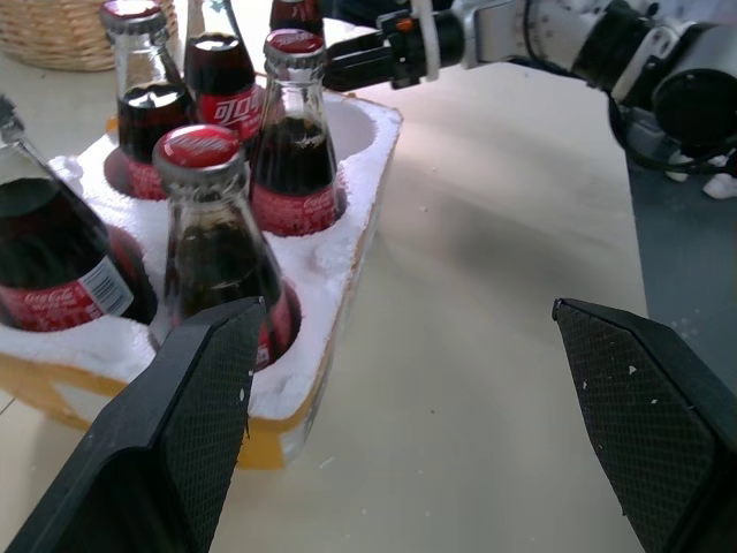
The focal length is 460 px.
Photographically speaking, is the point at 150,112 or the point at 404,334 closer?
the point at 150,112

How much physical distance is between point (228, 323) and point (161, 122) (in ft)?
0.613

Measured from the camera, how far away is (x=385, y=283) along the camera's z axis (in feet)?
1.131

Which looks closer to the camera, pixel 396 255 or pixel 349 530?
pixel 349 530

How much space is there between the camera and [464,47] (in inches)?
14.62

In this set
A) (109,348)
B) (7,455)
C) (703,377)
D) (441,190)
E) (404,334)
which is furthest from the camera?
(441,190)

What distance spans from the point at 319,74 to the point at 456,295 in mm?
199

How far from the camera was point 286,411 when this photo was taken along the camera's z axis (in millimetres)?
175

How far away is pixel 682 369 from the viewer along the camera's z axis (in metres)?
0.067

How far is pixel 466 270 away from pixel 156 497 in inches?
12.85

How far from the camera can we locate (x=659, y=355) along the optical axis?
0.070 metres

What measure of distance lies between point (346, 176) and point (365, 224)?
4.2 centimetres

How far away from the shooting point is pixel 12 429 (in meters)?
0.246

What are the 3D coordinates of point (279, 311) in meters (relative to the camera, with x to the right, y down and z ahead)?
(-0.038, 0.014, 0.193)

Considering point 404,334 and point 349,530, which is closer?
point 349,530

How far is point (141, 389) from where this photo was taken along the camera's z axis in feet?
0.212

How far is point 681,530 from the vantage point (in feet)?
0.205

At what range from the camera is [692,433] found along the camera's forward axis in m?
0.060

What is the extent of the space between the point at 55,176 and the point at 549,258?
35.1 centimetres

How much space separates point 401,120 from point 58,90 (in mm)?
372

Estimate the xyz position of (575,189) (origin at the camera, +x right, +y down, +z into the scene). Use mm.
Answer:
(212, -92, 460)

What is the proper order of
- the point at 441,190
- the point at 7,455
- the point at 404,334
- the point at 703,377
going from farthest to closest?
1. the point at 441,190
2. the point at 404,334
3. the point at 7,455
4. the point at 703,377

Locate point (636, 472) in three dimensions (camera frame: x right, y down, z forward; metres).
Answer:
(0.043, 0.031, 0.072)
